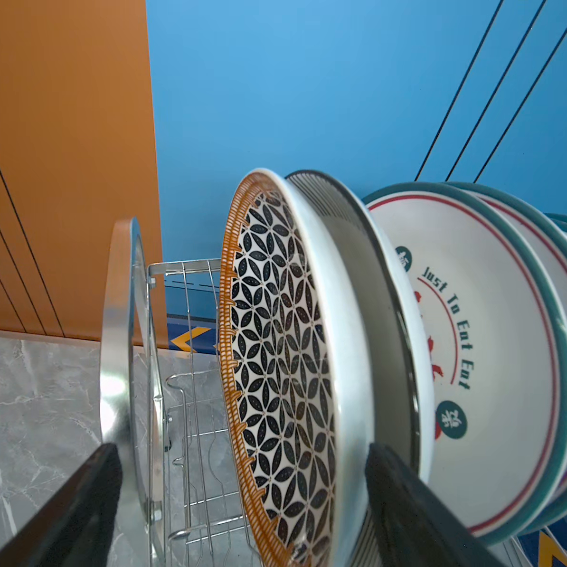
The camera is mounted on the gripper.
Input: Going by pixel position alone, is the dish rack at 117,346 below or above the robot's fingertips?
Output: above
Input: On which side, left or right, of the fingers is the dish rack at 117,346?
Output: left
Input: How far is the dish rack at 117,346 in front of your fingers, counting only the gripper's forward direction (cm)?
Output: 4.6
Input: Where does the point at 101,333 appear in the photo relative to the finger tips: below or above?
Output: above
